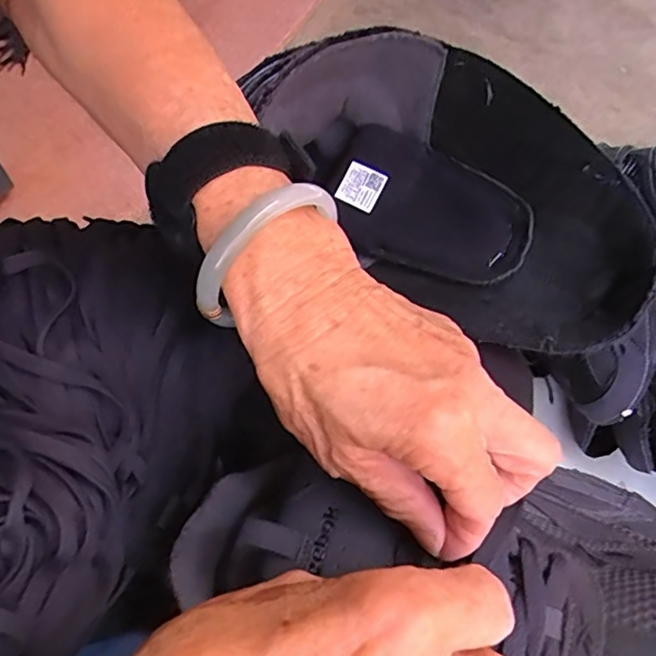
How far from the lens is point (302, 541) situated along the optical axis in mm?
235

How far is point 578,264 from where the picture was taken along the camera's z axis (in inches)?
13.12

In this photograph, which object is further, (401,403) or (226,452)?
(226,452)

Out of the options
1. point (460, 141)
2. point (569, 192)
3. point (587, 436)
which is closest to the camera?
point (569, 192)

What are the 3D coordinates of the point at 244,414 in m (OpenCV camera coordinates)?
(-0.043, 0.044, 0.301)

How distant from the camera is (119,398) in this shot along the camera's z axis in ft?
0.910

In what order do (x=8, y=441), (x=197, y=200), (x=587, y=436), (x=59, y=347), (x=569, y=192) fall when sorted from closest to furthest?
(x=197, y=200) < (x=8, y=441) < (x=59, y=347) < (x=569, y=192) < (x=587, y=436)

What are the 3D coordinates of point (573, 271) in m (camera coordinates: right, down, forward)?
(0.142, -0.033, 0.335)

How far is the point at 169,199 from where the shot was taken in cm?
22.5

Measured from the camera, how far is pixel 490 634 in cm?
16.7

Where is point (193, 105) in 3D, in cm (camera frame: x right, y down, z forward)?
(-5.0, -8.4, 22.0)

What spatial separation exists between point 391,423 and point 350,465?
0.027 metres

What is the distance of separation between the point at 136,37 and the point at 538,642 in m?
0.272

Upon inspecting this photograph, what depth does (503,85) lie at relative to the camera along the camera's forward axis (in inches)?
13.36

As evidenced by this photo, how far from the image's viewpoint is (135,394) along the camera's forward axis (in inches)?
11.12

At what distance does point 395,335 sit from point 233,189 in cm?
7.7

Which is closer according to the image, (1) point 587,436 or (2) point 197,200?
(2) point 197,200

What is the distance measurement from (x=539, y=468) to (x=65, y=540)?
175mm

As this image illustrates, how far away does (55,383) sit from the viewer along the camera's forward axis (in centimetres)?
27.3

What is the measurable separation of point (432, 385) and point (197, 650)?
0.100 m

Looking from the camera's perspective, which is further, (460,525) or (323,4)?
(323,4)

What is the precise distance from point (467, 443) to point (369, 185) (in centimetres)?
23.0

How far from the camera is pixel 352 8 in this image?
120.2 cm
